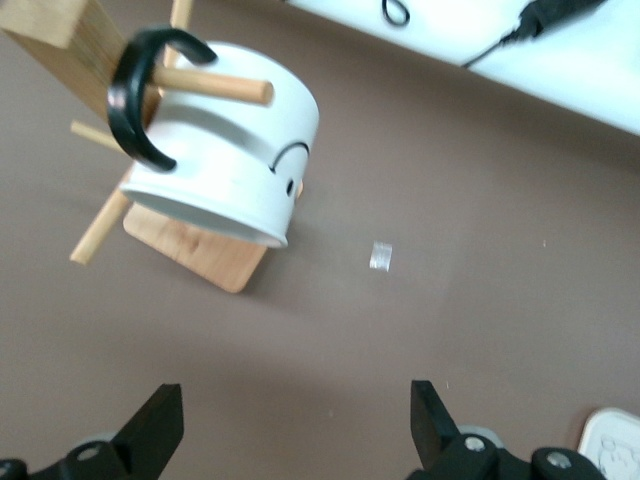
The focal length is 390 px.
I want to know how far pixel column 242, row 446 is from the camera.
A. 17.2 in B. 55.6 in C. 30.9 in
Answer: A.
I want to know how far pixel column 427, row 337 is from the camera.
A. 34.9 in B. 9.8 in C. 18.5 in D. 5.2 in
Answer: C.
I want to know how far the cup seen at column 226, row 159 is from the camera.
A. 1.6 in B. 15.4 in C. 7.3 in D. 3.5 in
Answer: C.
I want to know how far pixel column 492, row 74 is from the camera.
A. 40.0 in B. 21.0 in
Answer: B.
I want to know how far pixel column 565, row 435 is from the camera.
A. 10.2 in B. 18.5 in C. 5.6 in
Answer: B.
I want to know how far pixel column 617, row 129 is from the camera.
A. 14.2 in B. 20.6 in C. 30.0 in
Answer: B.
